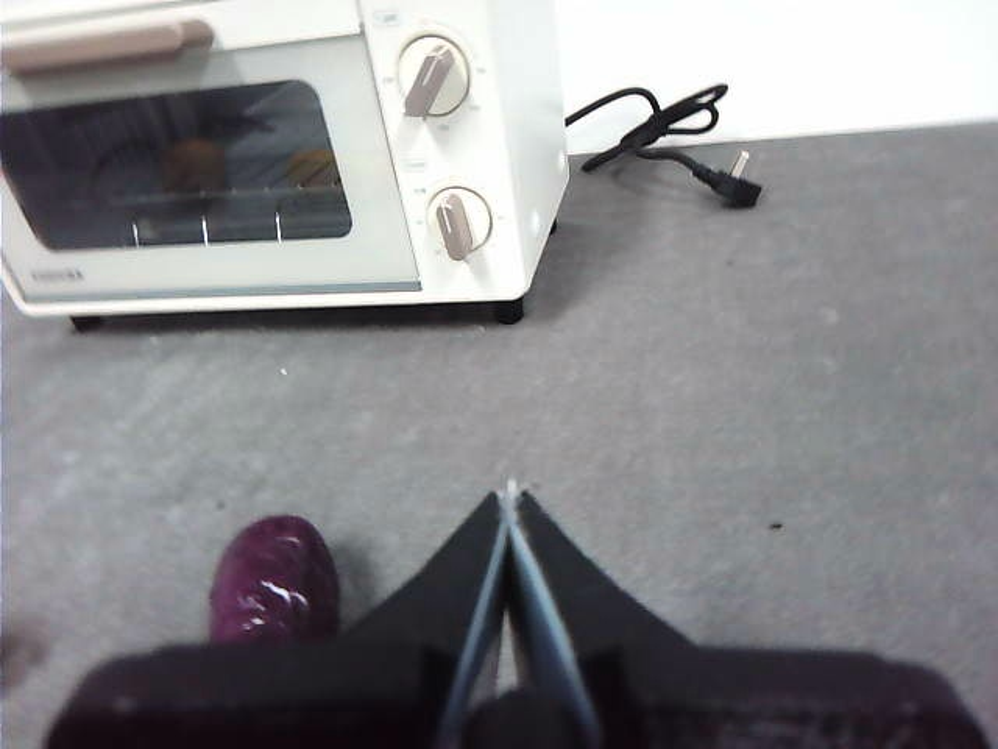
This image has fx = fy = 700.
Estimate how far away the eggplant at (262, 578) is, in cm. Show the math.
True size ≈ 4.3 cm
Edges: (213, 580), (337, 577)
Size in pixels = √((337 - 213)² + (580 - 577)²) = 124 px
Depth = focal length · true size / size in pixels = 700 · 4.3 / 124 = 24.3 cm
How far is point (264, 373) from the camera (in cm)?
43.3
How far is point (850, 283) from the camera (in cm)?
43.7
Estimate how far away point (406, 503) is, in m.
0.319
